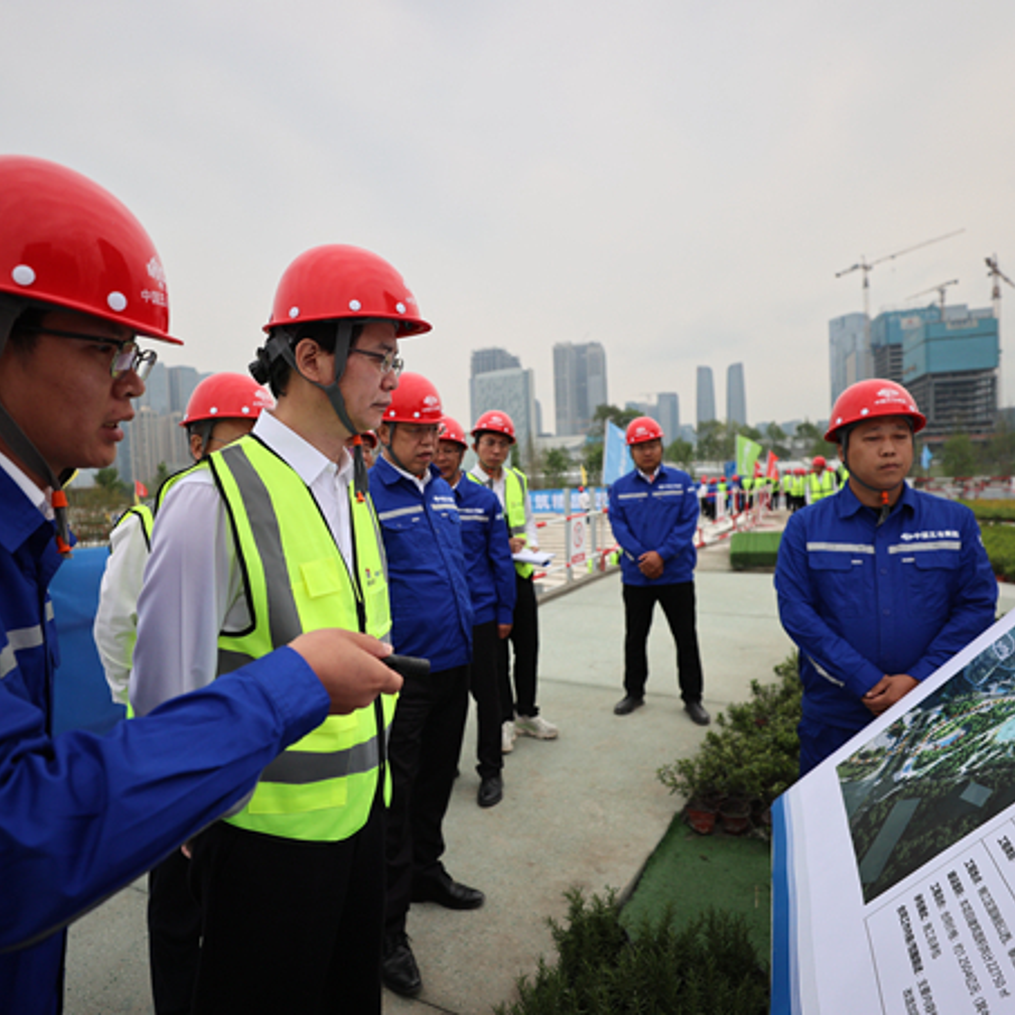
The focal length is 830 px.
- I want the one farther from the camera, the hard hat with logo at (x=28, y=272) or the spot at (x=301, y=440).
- The spot at (x=301, y=440)
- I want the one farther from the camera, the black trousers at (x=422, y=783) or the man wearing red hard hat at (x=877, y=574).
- The black trousers
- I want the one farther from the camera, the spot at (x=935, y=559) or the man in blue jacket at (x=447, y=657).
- The man in blue jacket at (x=447, y=657)
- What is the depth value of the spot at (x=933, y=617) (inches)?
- 70.3 inches
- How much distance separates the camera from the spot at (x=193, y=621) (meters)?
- 1.188 meters
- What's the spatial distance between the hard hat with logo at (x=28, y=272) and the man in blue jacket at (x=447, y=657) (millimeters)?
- 1474 millimeters
